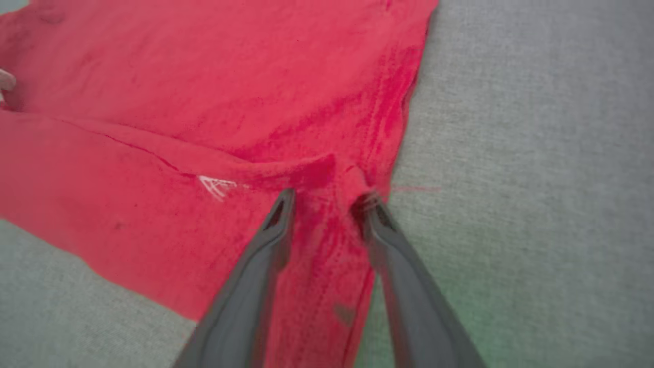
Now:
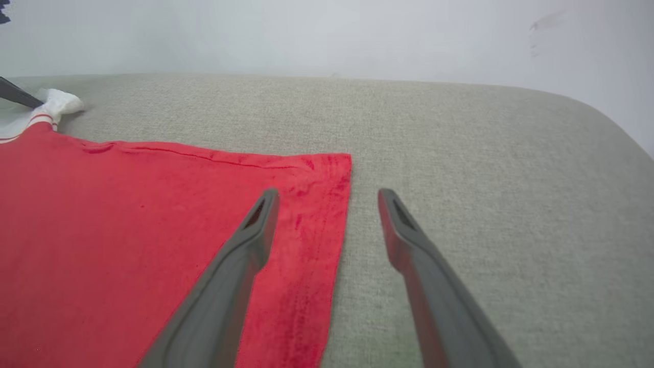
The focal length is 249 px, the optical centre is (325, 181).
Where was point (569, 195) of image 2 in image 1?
out of view
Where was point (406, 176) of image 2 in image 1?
[555, 46]
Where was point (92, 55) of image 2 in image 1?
out of view
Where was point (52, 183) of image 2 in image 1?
[128, 47]
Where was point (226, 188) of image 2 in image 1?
[310, 50]
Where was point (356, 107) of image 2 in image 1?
out of view
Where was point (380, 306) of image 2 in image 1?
[507, 197]
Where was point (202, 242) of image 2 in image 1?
[287, 106]
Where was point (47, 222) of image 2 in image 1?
[127, 84]
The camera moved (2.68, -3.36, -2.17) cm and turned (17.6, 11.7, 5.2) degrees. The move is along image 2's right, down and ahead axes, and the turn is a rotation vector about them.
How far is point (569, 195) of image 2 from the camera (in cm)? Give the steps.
Match in image 1: out of view, so can't triangulate
Depth ≈ 17.7 cm
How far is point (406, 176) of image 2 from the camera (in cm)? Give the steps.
Match in image 1: (555, 46)
Lens distortion: too large to triangulate
Depth ≈ 18.8 cm
